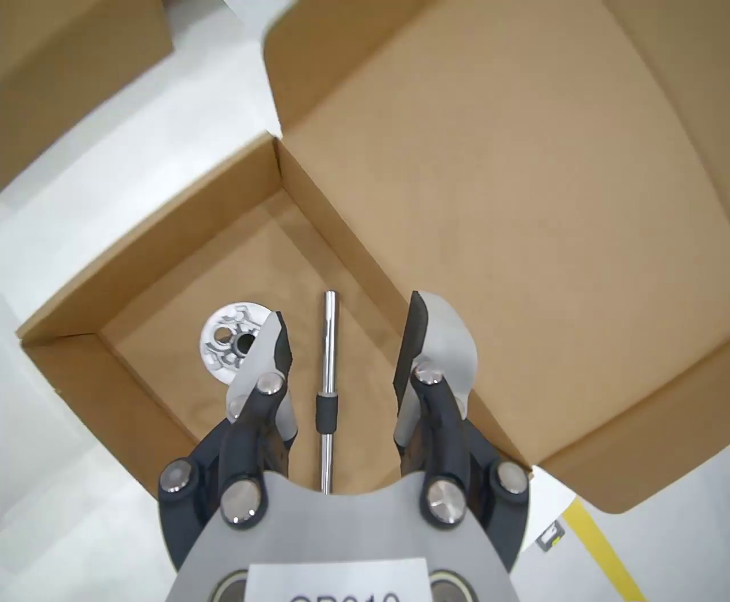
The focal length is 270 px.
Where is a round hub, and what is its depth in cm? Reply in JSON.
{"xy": [229, 347], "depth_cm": 23.3}
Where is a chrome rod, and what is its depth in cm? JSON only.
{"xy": [329, 336], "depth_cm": 23.9}
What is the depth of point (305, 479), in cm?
24.9
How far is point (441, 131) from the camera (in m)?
0.176
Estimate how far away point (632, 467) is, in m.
0.162
